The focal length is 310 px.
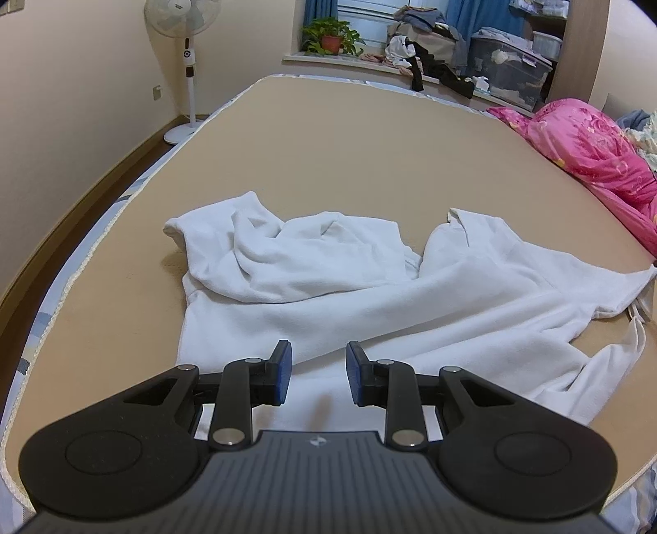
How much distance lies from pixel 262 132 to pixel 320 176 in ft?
0.727

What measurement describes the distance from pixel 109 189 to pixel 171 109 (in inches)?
27.86

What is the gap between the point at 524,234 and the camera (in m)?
0.427

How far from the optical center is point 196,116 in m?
1.672

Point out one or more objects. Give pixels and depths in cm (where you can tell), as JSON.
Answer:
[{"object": "clear storage bin", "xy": [509, 74]}, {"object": "bed", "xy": [349, 156], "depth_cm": 53.2}, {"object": "white garment", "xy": [369, 287]}]

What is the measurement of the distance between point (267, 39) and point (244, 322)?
6.134 feet

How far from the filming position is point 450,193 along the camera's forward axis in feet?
1.579

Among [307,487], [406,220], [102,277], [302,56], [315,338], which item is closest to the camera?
[307,487]

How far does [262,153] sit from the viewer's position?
51.0 cm

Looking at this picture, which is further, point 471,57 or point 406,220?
point 471,57

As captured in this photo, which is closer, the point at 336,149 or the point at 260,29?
the point at 336,149

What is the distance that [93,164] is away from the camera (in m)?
1.061

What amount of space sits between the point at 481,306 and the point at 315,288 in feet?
0.496

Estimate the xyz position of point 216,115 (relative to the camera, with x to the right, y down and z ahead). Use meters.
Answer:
(-0.266, -0.404, 0.668)

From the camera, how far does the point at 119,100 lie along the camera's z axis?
3.559 feet

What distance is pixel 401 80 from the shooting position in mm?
1558

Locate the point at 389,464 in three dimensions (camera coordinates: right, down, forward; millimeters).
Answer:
(14, 40, 54)

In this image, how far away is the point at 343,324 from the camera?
220 mm
